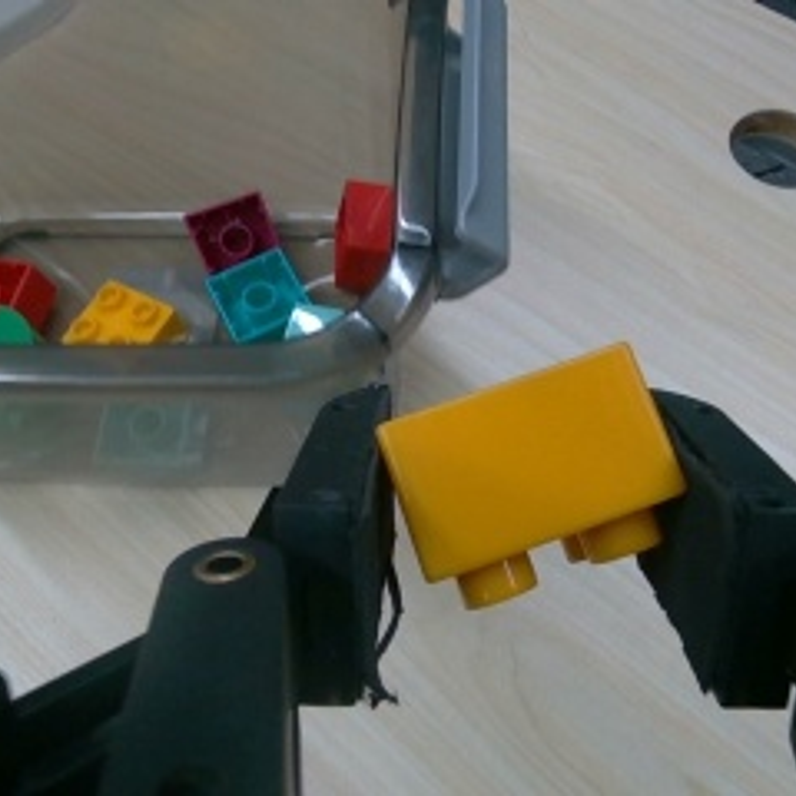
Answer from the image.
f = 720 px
Suppose each object is pasted where the other one was. Is the glossy yellow brick near 529,465 now to the left or right of the smooth teal plastic brick near 257,290?
left
If a visual-servo error is the smooth teal plastic brick near 257,290's pixel position minus the glossy yellow brick near 529,465's, does the x part of that error point right or left?
left
Pulled directly away from the camera, would the smooth teal plastic brick near 257,290 lead the way ahead of the glossy yellow brick near 529,465?
yes
